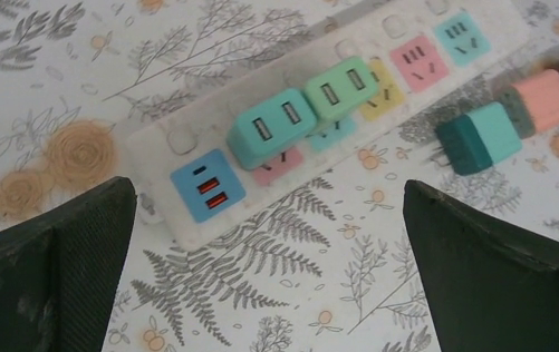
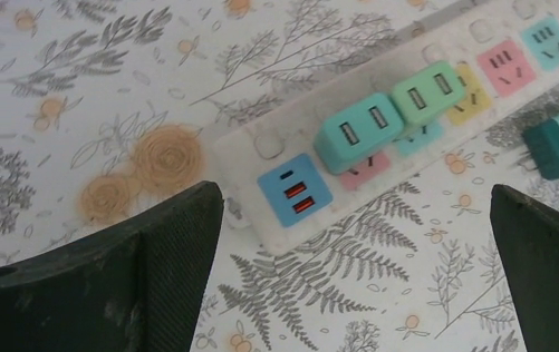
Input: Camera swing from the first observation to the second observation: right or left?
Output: left
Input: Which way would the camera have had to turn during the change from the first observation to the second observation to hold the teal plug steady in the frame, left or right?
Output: right
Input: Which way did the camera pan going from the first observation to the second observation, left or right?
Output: left
